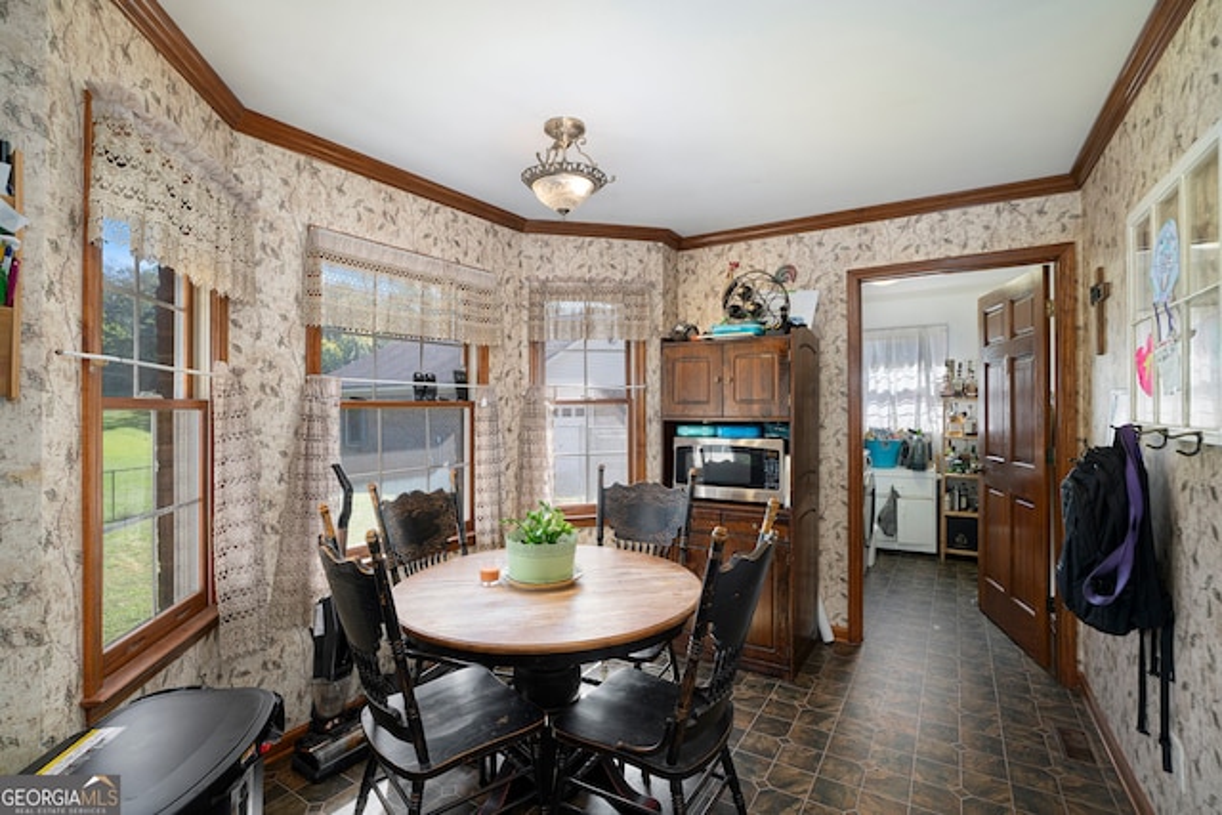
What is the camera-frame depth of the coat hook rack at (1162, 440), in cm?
169.0
